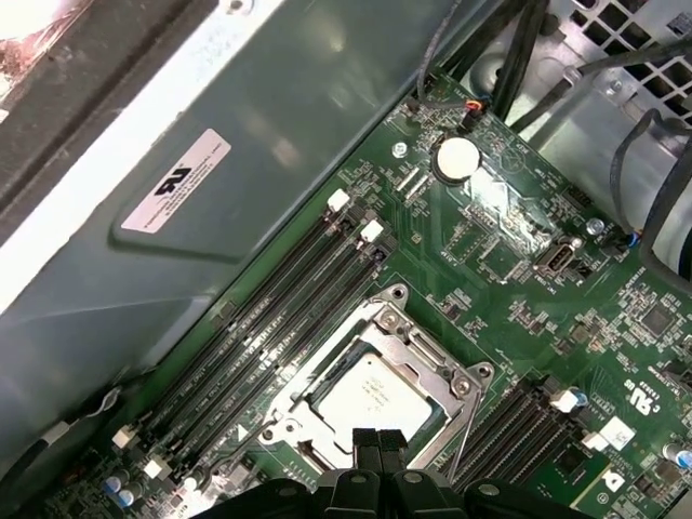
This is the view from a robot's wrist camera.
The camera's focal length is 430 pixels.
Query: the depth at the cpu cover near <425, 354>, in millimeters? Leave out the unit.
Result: 201
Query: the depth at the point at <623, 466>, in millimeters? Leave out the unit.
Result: 202
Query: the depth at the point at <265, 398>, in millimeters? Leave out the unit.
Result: 209
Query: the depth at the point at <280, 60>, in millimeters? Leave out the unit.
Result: 97
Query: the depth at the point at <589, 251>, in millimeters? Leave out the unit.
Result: 205
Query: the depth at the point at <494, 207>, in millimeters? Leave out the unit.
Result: 207
